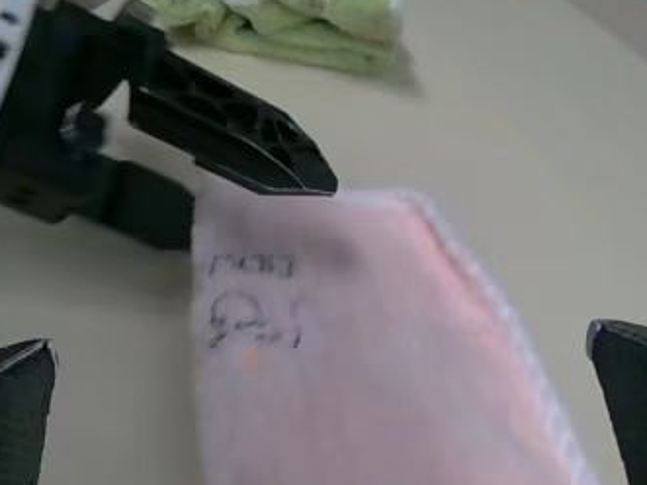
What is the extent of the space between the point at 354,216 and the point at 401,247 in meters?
0.025

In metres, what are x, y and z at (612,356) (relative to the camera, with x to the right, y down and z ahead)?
(0.037, 0.015, 0.102)

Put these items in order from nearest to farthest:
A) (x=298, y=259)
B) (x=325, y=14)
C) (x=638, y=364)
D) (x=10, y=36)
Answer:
1. (x=638, y=364)
2. (x=10, y=36)
3. (x=298, y=259)
4. (x=325, y=14)

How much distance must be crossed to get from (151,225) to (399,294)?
3.74 inches

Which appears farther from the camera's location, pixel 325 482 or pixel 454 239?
pixel 454 239

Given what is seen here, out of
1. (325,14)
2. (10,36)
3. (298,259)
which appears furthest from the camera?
(325,14)

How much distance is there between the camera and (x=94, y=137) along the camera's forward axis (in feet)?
0.764

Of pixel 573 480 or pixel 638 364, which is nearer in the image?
pixel 638 364

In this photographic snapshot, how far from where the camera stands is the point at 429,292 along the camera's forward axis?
0.980ft

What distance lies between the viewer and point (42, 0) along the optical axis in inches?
9.00

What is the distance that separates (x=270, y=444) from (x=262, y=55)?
0.946ft

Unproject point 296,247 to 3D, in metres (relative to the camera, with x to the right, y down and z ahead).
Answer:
(-0.011, 0.002, 0.293)

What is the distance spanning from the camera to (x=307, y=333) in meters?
0.259

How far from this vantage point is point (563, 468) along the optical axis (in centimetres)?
24.2

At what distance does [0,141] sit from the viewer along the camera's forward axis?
214 millimetres

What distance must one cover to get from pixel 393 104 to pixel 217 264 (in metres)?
0.204

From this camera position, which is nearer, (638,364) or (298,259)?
(638,364)

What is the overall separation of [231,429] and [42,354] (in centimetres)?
12.9

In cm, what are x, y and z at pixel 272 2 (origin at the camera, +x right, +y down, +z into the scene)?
(-2.8, -12.8, 42.7)

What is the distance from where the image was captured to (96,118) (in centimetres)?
23.3

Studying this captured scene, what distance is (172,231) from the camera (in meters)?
0.278

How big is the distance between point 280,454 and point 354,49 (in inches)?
11.49

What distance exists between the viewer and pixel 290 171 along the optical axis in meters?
0.241
